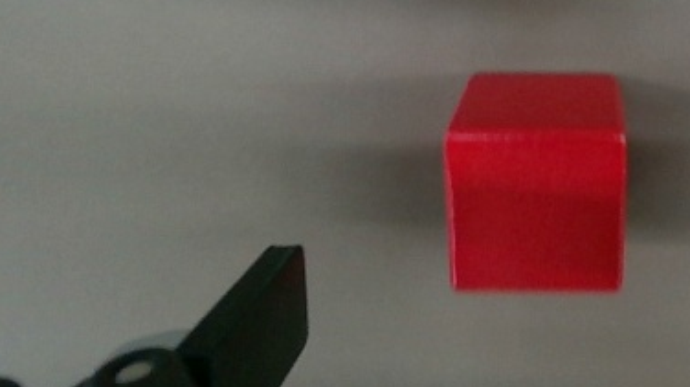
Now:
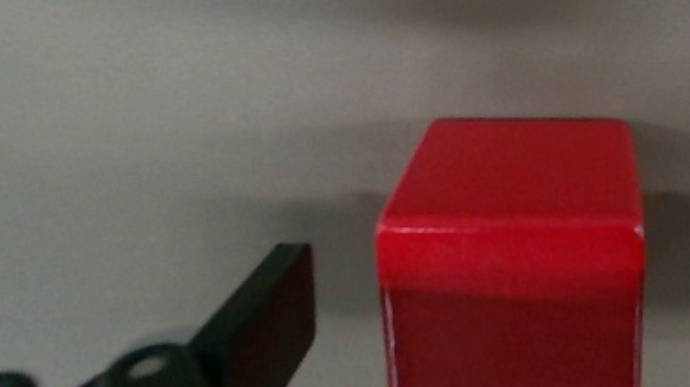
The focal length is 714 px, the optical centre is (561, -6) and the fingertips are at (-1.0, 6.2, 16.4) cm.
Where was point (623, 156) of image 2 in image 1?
[614, 95]
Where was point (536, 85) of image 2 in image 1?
[550, 49]
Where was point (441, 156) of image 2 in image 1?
[483, 94]
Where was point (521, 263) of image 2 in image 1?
[542, 162]
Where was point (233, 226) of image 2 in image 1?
[316, 160]
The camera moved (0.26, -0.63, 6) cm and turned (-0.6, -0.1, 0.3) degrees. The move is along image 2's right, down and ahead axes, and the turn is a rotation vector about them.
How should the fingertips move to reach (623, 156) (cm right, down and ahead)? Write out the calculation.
Match in image 1: (614, 95)
Lens distortion: small
With the camera's turn undone = (614, 95) rotated by (0.6, 0.1, -0.3) degrees = (616, 87)
Shift in y = 87 - 156 = -69 px
Pixels from centre = 87 - (-6) = 93 px
Depth = (focal length * move down - pixels from centre * move ahead) / shift = (714 * (-0.63) - 93 * 6) / (-69) = (-449.82 - 558) / (-69) = -1007.82 / (-69) = 14.6 cm
Right of the camera = (x - centre x) * depth / focal length = (623 - 561) * 14.6 / 714 = 1.3 cm
Down from the camera = (y - centre y) * depth / focal length = (156 - (-6)) * 14.6 / 714 = 3.3 cm
Offset = (right, down, depth) - fingertips = (1.3, 3.3, 14.6) - (-1.0, 6.2, 16.4) = (2.3, -2.9, -1.8) cm
Between the fingers? no
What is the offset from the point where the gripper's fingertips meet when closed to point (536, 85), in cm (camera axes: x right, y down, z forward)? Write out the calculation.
Match in image 1: (550, 49)
Lens distortion: small
With the camera's turn undone = (550, 49) rotated by (0.6, 0.1, -0.3) degrees = (552, 42)
Shift in y = 42 - 85 = -43 px
Pixels from centre = 42 - (-6) = 48 px
Depth = (focal length * move down - pixels from centre * move ahead) / shift = (714 * (-0.63) - 48 * 6) / (-43) = (-449.82 - 288) / (-43) = -737.82 / (-43) = 17.2 cm
Right of the camera = (x - centre x) * depth / focal length = (536 - 561) * 17.2 / 714 = -0.6 cm
Down from the camera = (y - centre y) * depth / focal length = (85 - (-6)) * 17.2 / 714 = 2.2 cm
Offset = (right, down, depth) - fingertips = (-0.6, 2.2, 17.2) - (-1.0, 6.2, 16.4) = (0.4, -4.0, 0.8) cm
Between the fingers? no
